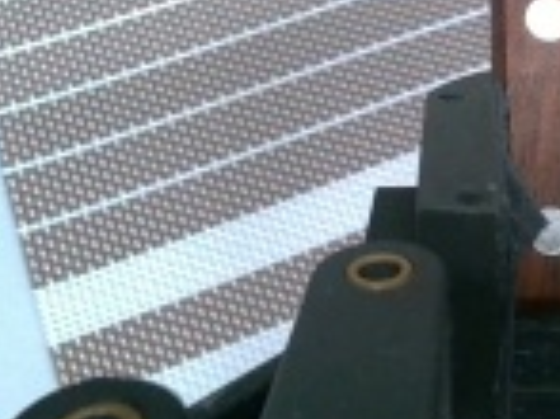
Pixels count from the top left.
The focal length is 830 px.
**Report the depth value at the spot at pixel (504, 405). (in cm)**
roughly 8.4 centimetres

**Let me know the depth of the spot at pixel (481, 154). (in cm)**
roughly 8.4 centimetres

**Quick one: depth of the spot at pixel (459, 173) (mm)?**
roughly 81 millimetres

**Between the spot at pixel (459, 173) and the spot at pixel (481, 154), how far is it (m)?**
roughly 0.005 metres

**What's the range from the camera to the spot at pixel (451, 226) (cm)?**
roughly 7.6 centimetres

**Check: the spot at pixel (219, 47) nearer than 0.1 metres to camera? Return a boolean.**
false

